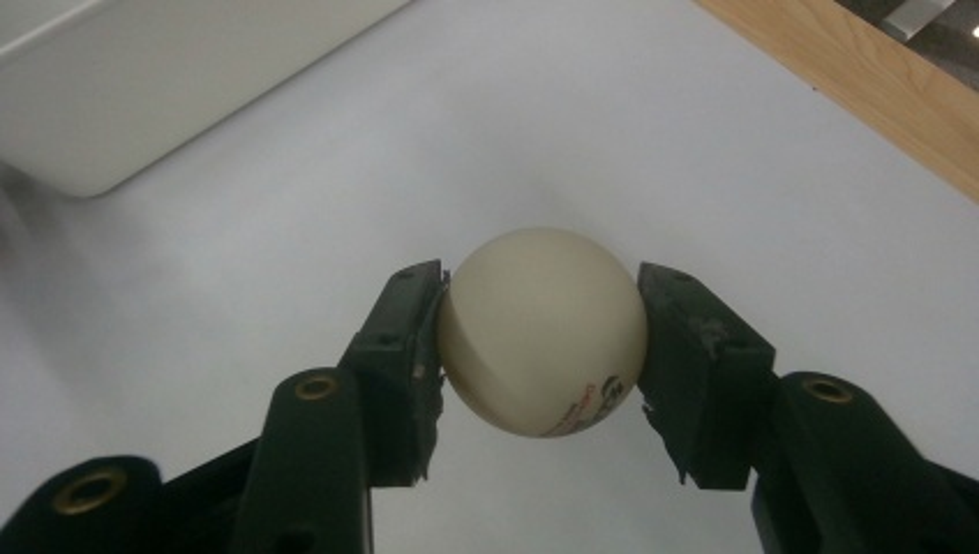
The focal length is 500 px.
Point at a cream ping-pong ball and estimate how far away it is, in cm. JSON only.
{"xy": [559, 340], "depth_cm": 8.0}
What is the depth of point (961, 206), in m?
0.274
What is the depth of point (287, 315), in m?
0.256
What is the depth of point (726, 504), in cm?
22.5
